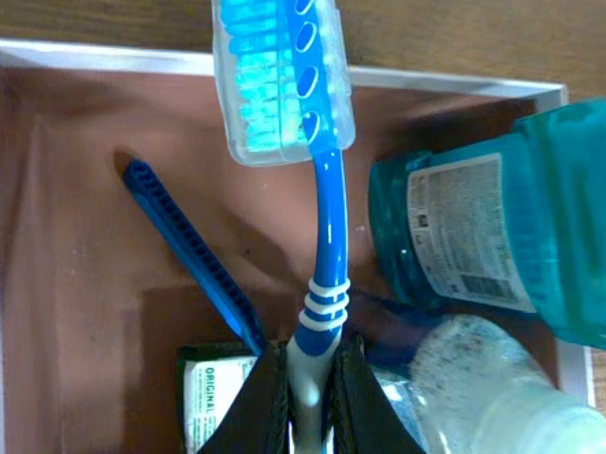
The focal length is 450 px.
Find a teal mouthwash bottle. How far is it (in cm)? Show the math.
Pixel: (553, 220)
Edge pixels: (560, 108), (560, 338)
Size in the image = 338 - 108 = 230 px
True size ≈ 7.5 cm
Depth = focal length × true size / size in the image = 450 × 7.5 / 230 = 14.7 cm
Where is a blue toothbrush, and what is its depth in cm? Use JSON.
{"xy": [279, 48], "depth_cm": 8.0}
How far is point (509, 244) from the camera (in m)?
0.152
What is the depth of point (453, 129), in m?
0.212
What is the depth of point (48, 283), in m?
0.182
